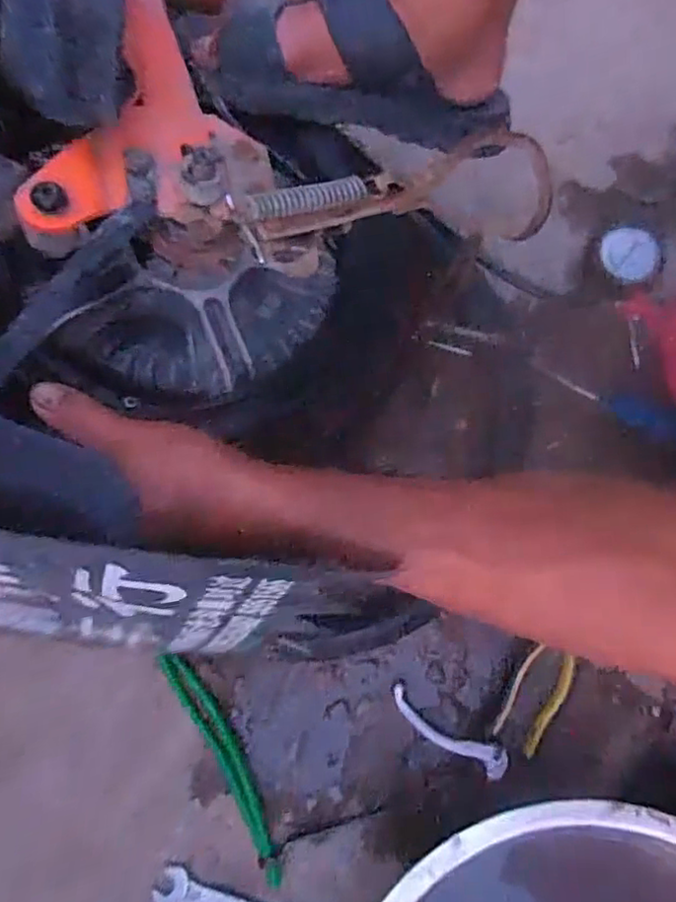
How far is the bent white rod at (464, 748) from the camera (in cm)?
54.9
